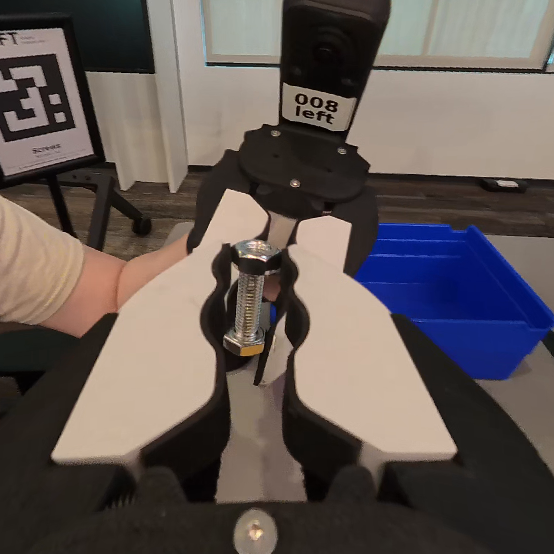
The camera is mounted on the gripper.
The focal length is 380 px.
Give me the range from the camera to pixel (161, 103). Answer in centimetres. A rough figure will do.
234 centimeters
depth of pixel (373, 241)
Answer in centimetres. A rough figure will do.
19 centimeters
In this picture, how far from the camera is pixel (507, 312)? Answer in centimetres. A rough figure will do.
48 centimeters
